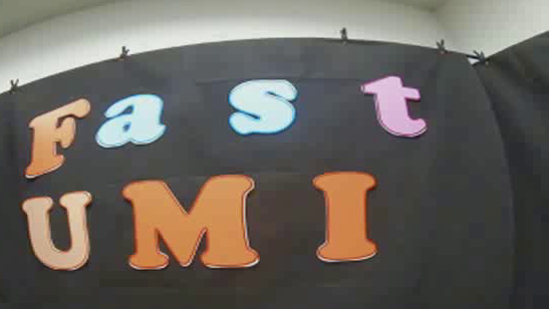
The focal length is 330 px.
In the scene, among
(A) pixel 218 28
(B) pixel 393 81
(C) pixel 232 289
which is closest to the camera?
(C) pixel 232 289

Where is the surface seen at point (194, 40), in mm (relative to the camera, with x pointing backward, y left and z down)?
(-1440, 373, -636)

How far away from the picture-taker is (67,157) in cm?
98.2

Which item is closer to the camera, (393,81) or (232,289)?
(232,289)

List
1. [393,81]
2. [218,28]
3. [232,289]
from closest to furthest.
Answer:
[232,289], [393,81], [218,28]

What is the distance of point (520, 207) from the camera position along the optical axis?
0.903 meters

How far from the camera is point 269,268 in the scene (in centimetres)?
88.5

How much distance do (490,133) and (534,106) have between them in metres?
0.224

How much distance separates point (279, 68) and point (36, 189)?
957 mm

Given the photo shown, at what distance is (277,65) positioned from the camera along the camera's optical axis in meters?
1.110

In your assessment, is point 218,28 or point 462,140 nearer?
point 462,140

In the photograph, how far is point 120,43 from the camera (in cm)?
142.2

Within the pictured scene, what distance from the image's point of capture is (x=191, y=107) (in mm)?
1043

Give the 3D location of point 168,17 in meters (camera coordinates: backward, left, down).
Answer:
(-1.493, 0.536, -0.843)

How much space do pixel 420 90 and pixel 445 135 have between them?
0.696 ft

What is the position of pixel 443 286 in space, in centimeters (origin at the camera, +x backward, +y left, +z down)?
(-87.8, -55.0, 46.1)

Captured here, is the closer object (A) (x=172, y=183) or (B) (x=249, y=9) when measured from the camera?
(A) (x=172, y=183)

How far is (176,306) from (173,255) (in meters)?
0.177

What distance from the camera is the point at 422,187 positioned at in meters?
0.985

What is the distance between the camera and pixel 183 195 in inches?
37.24

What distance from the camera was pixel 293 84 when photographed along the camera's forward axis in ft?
3.530

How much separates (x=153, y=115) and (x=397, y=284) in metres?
0.995

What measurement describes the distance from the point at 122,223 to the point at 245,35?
1.077 meters
